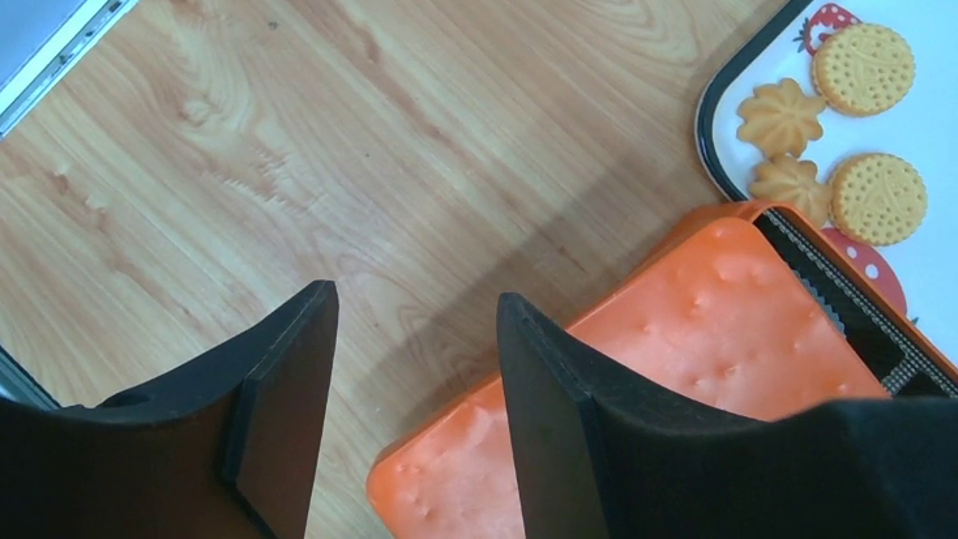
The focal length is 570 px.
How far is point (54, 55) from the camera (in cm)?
32.2
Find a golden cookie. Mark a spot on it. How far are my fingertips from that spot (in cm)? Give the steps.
Where the fingertips would meet: pixel (411, 302), depth ≈ 14.9 cm
Golden cookie: pixel (863, 63), depth ≈ 29.0 cm
Forward = object depth − fingertip depth = 29.0 − 14.9 = 14.1 cm
Right of the fingertips ≈ 23.5 cm
Down from the fingertips ≈ -10.6 cm
Total distance = √(forward² + right² + down²) = √(14.1² + 23.5² + (-10.6)²) = 29.4 cm
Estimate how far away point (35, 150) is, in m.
0.31
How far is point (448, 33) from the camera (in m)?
0.30
